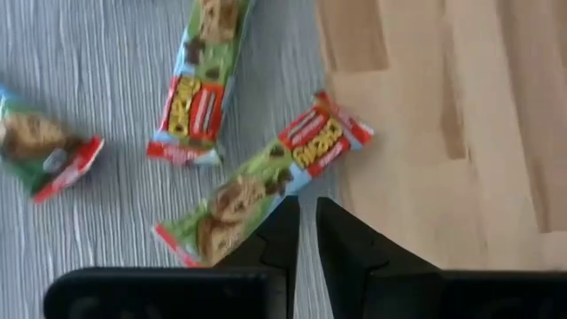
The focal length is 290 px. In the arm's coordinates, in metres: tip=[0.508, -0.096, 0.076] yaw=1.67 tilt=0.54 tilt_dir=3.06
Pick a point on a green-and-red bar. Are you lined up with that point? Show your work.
Green-and-red bar: at (265, 181)
Going straight down, the gripper lands at: (291, 214)
Error right in the image ≈ -0.016 m
Error up in the image ≈ 0.018 m
Image right, in the arm's axes = (cos(yaw), sin(yaw)) = (cos(1.67), sin(1.67)) = (-0.099, 0.995)
Image up, in the arm's axes = (-sin(yaw), cos(yaw)) = (-0.995, -0.099)
Move = error right × image right + error up × image up = -0.016 × (-0.099, 0.995) + 0.018 × (-0.995, -0.099) = (-0.016, -0.018) m
Goal = tip + move = (0.508, -0.096) + (-0.016, -0.018) = (0.492, -0.114) m
Distance to move = √((-0.016)² + (-0.018)²) = 0.024 m
Lined up (within 0.02 m)? 0.024 ≥ 0.02, so no
